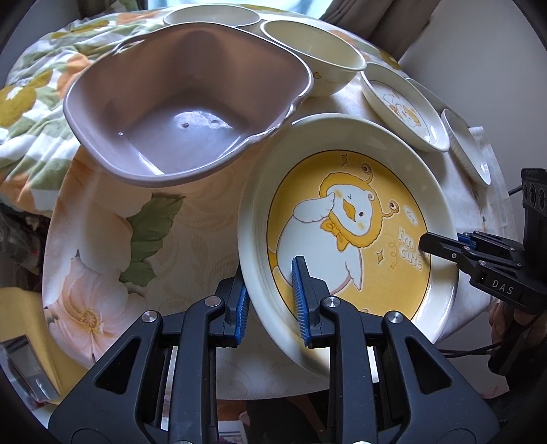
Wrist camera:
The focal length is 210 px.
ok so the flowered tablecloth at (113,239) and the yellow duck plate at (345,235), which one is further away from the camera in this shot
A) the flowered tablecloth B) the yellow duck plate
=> B) the yellow duck plate
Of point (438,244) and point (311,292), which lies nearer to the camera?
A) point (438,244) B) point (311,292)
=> B) point (311,292)
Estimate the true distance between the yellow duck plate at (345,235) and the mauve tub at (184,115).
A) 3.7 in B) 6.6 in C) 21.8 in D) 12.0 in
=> B) 6.6 in
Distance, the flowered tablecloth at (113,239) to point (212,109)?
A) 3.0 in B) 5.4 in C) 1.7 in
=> B) 5.4 in
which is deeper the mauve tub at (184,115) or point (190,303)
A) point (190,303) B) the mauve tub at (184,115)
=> B) the mauve tub at (184,115)
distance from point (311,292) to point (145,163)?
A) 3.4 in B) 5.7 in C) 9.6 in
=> B) 5.7 in
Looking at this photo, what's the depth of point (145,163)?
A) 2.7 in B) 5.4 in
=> B) 5.4 in
